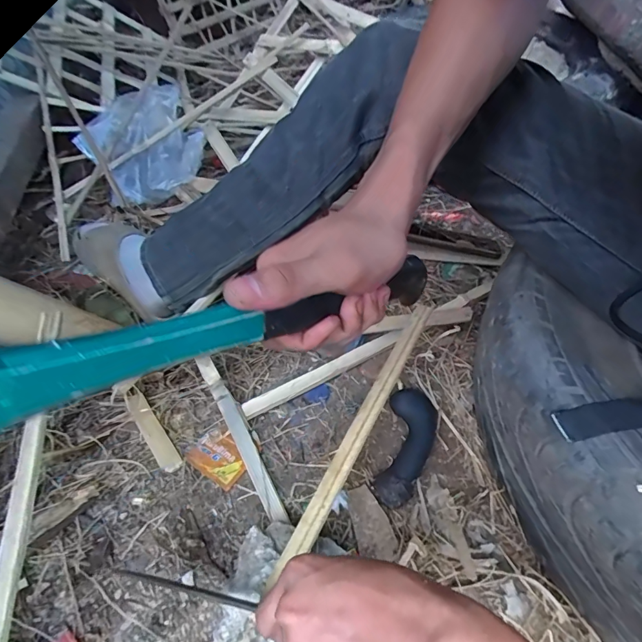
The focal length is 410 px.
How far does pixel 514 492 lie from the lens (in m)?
0.382

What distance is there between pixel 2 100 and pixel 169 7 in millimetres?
467

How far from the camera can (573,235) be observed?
353 millimetres

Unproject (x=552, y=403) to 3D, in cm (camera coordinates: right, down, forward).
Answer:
(18.2, 6.5, 32.1)

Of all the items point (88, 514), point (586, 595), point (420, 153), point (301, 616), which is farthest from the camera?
point (88, 514)

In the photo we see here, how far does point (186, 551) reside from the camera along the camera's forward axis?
1.315 feet

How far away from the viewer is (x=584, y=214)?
13.65 inches

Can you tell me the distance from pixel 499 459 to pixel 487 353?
105 millimetres

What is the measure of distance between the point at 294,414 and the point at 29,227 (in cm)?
66.2

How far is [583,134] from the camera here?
34.6cm

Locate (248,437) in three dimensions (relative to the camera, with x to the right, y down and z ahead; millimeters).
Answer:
(-82, 130, 457)

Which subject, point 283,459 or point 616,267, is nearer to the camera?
point 616,267

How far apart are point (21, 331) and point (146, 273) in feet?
0.563

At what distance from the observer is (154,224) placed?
2.567 feet

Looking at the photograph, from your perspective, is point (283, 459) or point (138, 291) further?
point (138, 291)

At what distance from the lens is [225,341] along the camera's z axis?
0.199 m

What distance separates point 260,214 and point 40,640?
474 millimetres

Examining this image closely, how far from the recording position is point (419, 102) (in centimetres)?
26.8

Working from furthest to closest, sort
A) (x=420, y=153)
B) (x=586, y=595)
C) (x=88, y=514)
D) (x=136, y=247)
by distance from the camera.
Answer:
(x=136, y=247), (x=88, y=514), (x=586, y=595), (x=420, y=153)

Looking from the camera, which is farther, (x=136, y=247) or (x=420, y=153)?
(x=136, y=247)

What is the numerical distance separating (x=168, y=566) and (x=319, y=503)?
17.2 centimetres

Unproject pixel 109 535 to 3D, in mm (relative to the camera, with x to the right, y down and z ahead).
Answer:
(-215, 218, 413)

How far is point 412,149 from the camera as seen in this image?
0.256 metres
